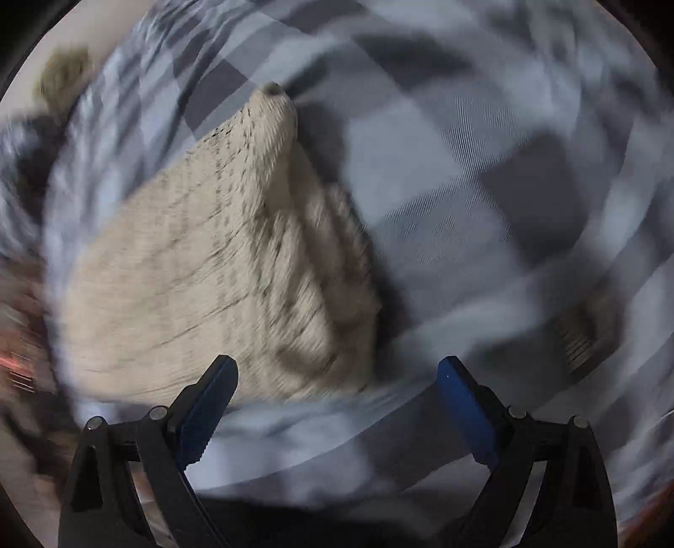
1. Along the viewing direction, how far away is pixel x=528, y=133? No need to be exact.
roughly 5 inches
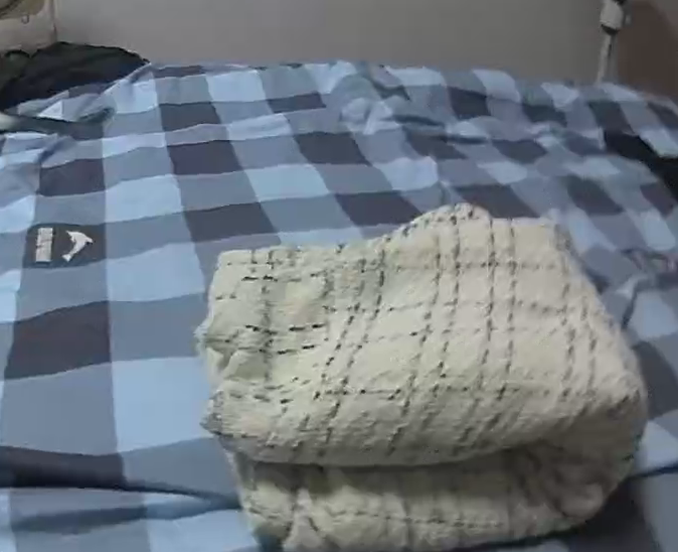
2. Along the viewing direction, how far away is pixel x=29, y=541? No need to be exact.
roughly 12 inches
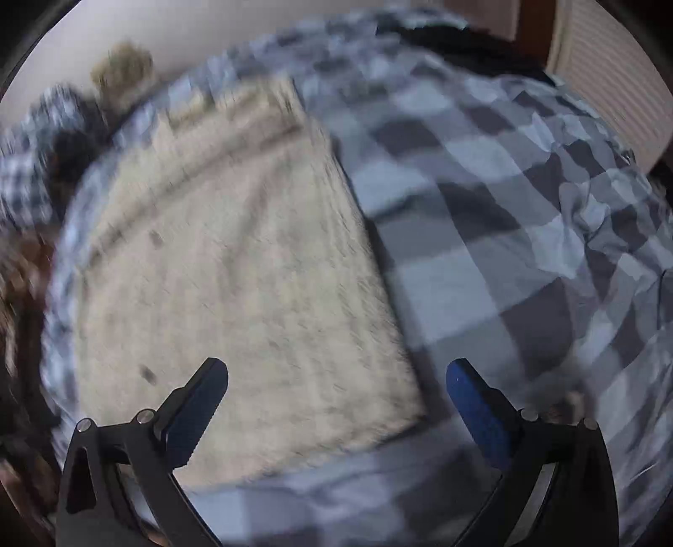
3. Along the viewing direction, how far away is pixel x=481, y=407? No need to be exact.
roughly 3 inches
